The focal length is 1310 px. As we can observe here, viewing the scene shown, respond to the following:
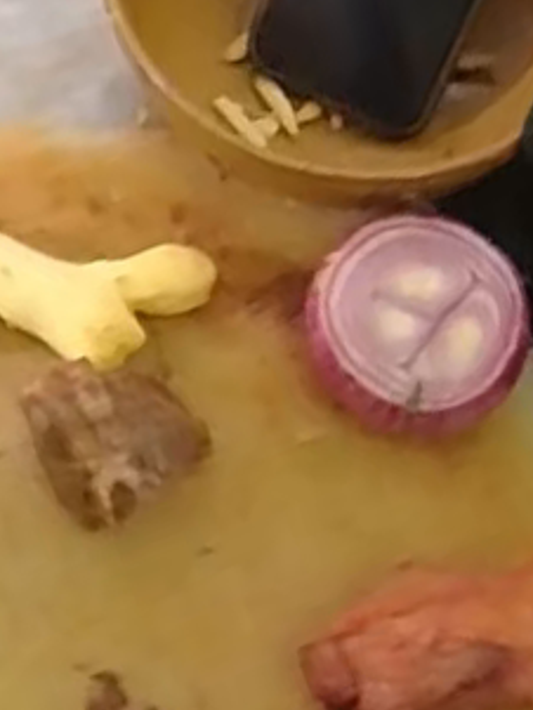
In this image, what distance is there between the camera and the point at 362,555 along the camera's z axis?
49.1 centimetres

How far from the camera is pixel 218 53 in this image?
21.57 inches

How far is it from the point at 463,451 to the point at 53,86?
229 millimetres

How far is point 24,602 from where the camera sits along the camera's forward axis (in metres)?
0.483

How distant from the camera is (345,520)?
19.51 inches

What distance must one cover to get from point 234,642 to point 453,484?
0.103 metres

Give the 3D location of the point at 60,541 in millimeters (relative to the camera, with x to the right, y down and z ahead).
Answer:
(-77, 70, 489)

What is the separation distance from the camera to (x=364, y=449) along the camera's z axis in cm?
50.3

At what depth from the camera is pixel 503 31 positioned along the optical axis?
543mm

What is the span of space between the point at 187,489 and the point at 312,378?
6.5cm

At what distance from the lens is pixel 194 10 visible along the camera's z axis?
544mm

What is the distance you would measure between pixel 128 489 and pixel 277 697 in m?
0.097

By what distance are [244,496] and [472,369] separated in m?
0.098

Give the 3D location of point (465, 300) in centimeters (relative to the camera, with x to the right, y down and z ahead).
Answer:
(7.2, -1.9, 48.3)

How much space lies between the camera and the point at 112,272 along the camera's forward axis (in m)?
0.496

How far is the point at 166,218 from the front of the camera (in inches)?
20.71

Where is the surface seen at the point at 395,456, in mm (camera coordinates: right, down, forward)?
(49, 39, 502)
